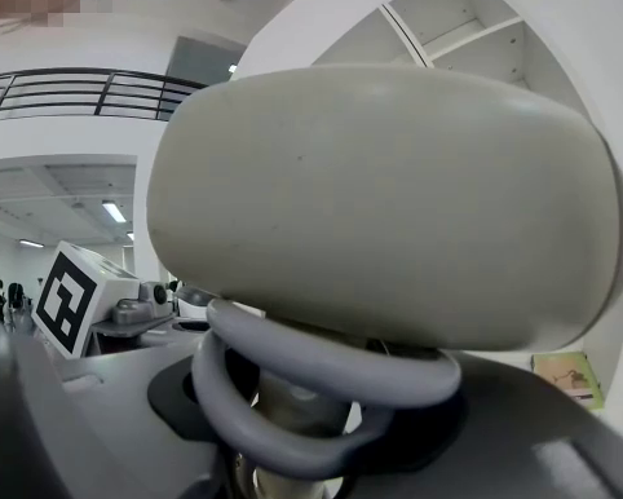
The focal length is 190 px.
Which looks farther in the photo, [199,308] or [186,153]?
[199,308]

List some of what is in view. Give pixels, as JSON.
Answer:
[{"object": "grey cord", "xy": [313, 388]}]

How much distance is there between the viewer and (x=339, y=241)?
51 millimetres

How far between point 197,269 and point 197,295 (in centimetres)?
128.9

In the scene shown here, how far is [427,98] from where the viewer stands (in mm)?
38

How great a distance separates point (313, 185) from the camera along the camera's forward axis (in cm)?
4.9

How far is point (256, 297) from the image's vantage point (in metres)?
0.07

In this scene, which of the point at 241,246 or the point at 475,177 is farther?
the point at 241,246

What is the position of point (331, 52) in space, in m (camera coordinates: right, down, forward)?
(0.074, -0.729, 0.525)

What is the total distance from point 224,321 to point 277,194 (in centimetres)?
4.7

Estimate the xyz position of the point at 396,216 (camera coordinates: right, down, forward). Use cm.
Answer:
(2.1, -0.8, 4.5)

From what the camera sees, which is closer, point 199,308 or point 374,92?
point 374,92

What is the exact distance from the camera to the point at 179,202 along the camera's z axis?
6.2 centimetres

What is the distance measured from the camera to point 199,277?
3.00 inches

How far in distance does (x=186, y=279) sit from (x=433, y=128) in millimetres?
109

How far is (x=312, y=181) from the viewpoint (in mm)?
49

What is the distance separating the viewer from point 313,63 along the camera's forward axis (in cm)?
57.4

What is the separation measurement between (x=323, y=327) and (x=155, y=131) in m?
2.64
